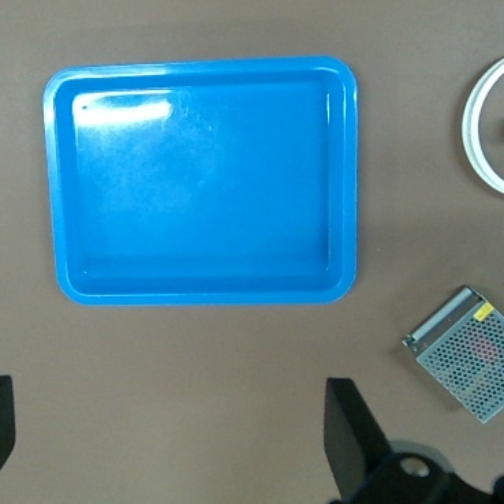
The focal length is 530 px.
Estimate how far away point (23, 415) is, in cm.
66.3
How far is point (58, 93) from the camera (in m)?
0.571
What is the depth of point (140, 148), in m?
0.599
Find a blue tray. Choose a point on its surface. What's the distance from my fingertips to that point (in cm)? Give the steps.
Where the fingertips would meet: at (169, 406), depth ≈ 16.4 cm
Blue tray: at (202, 176), depth ≈ 60.0 cm
Ahead = object depth - fingertip depth = 60.0 - 16.4 = 43.6 cm
Right of the fingertips ≈ 1.1 cm
Down from the fingertips ≈ -9.6 cm
Straight-line distance = √(ahead² + right² + down²) = √(43.6² + 1.1² + (-9.6)²) = 44.7 cm
